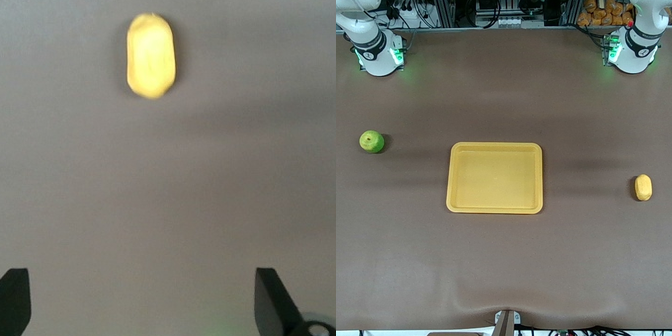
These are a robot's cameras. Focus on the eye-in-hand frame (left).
Q1. fingertips to the potato located at (149, 55), forward component along the gripper's axis only? Use a full sentence.
A1. Along where the gripper points, the separation between its tips and the potato located at (149, 55) is 0.25 m.

